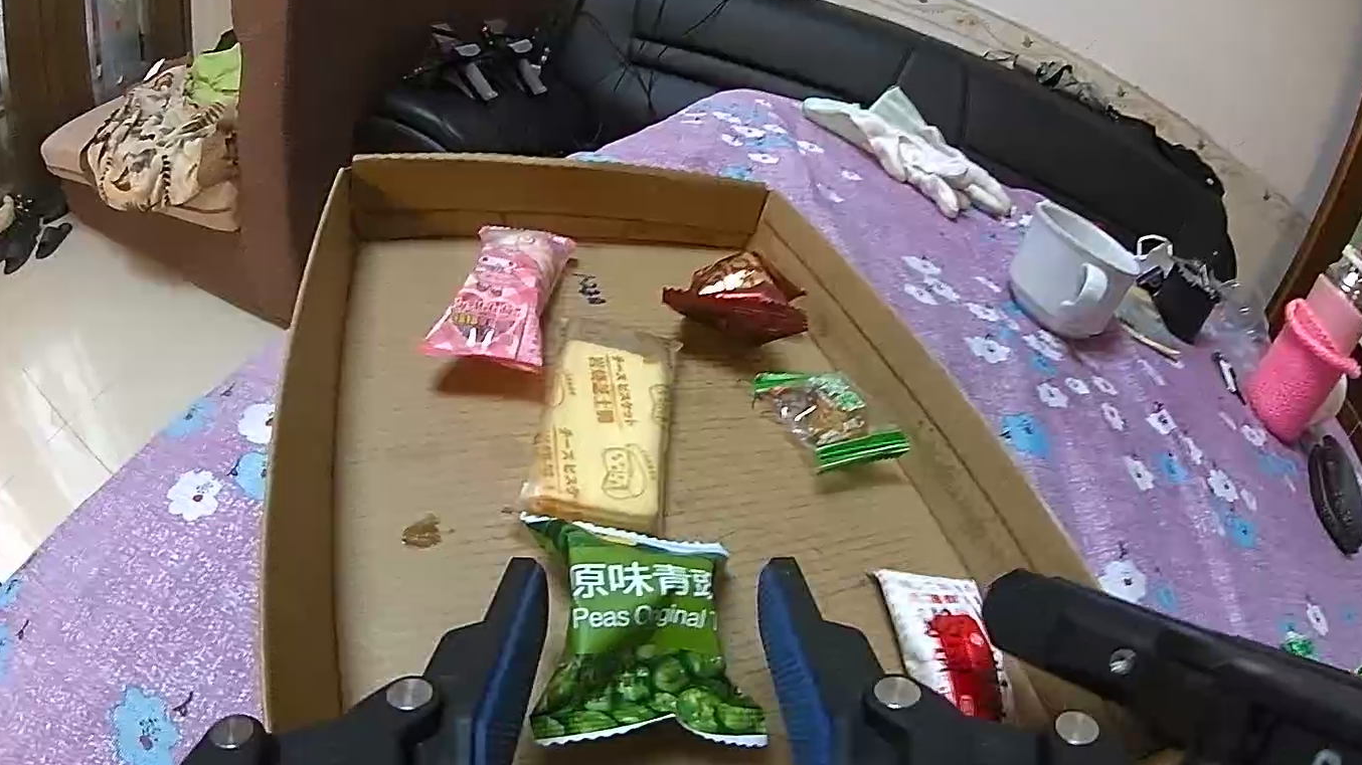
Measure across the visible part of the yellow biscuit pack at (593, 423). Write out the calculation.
Actual span ≈ 4.0 cm
Opposite edges: (541, 414), (670, 437)
Span in the image = √((670 - 541)² + (437 - 414)²) = 131 px
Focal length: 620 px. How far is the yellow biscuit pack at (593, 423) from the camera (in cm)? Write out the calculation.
Distance from the camera = focal length · actual span / span in the image = 620 · 4.0 / 131 = 18.9 cm
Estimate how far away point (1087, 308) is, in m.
0.314
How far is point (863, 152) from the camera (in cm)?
52.6
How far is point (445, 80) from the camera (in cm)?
110.1
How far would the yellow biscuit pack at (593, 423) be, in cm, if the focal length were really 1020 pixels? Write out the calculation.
Distance from the camera = focal length · actual span / span in the image = 1020 · 4.0 / 131 = 31.1 cm
